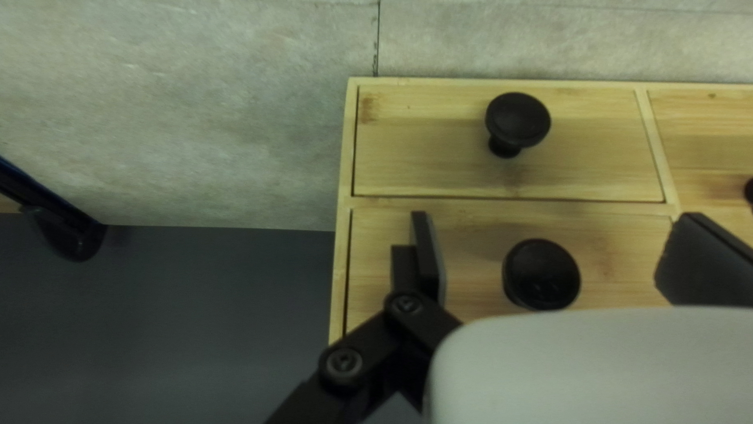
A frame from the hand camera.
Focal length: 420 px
In actual dimensions, is the small drawer @ 424,156 or the round black knob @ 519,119 shorter in length? Answer in JSON. Answer: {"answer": "round black knob"}
Move the round black knob, not the camera: which way, horizontally, gets it centred in the image? Answer in JSON. Answer: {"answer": "left"}
In camera-relative terms, what left/right, up/down and forward/back movement carries the small drawer @ 424,156 to the position of the round black knob @ 519,119? Use centimetres. Use signs: + is right and up and forward. Answer in JSON. Answer: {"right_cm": 4.3, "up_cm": 1.6, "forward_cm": -1.2}
